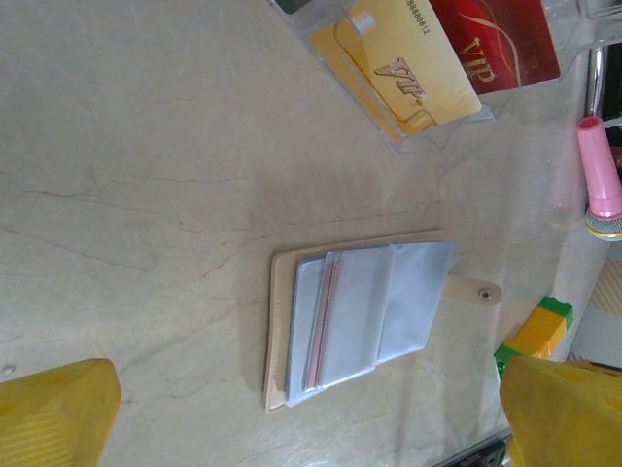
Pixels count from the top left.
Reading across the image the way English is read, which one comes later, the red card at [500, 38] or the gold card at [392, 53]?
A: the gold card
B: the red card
B

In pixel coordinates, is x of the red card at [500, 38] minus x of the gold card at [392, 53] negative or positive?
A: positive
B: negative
A

